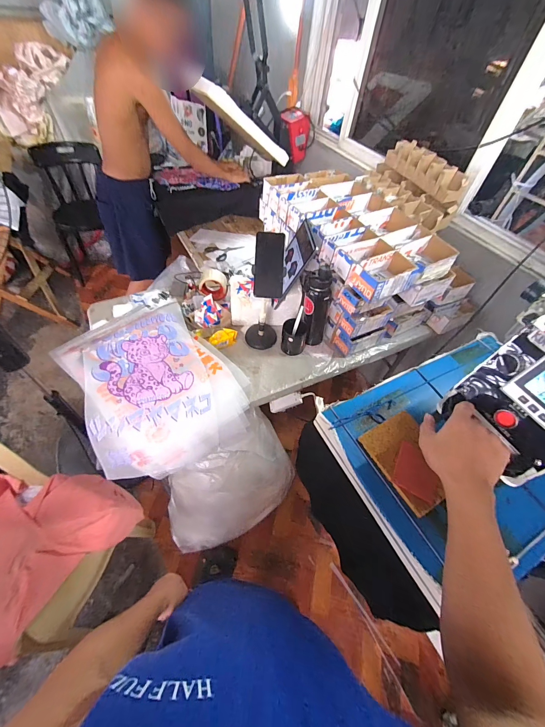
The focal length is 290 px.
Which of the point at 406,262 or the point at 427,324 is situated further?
the point at 427,324

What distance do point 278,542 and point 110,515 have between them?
740mm

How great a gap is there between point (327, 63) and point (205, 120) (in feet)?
2.87

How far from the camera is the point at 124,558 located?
122.8 centimetres

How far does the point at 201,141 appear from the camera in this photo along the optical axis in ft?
6.87

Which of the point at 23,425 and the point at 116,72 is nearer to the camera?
the point at 116,72

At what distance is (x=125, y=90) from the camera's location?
1126 millimetres

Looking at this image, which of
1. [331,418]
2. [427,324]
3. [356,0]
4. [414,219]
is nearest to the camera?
[331,418]

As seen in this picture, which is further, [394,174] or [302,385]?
[394,174]

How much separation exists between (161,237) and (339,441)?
62.55 inches

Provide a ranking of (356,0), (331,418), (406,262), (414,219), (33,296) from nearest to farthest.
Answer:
(331,418) < (406,262) < (414,219) < (356,0) < (33,296)

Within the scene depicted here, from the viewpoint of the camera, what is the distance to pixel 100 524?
91.0 cm

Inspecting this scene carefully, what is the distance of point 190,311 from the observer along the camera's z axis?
3.430 ft

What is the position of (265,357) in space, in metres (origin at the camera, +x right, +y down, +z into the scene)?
(-0.022, -0.019, 0.993)

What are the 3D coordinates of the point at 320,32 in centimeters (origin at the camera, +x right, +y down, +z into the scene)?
(23.9, -164.9, 146.5)

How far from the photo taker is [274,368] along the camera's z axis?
96.4 cm

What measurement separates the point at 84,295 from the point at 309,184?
6.967 ft

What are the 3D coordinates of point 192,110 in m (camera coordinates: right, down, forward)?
(-0.541, -1.717, 1.990)

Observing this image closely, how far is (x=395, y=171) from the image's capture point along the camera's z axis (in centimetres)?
115.4

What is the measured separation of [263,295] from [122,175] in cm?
107.7

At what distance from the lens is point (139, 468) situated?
792 mm

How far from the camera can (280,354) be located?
100.1 centimetres

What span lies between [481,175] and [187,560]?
6.353ft
